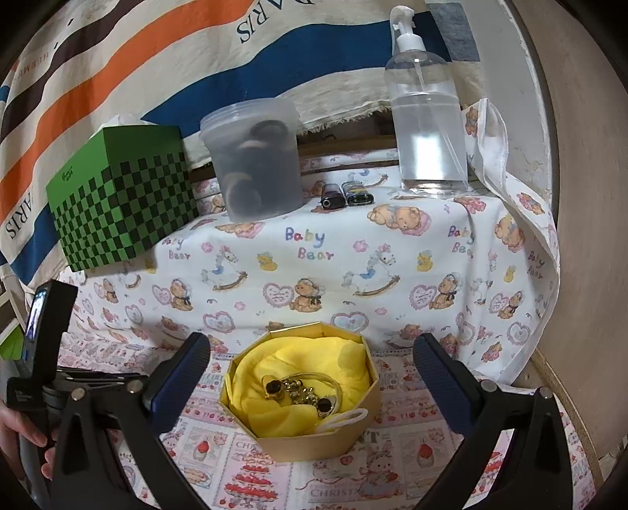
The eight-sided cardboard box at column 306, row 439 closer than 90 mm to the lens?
No.

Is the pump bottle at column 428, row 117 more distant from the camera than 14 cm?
Yes.

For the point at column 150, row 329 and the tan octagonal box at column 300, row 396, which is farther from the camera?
The point at column 150, row 329.

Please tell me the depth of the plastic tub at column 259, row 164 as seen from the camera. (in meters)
0.19 m.

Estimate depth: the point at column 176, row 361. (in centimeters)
7 cm.

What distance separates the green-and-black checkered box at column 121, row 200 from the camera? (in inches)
6 in.

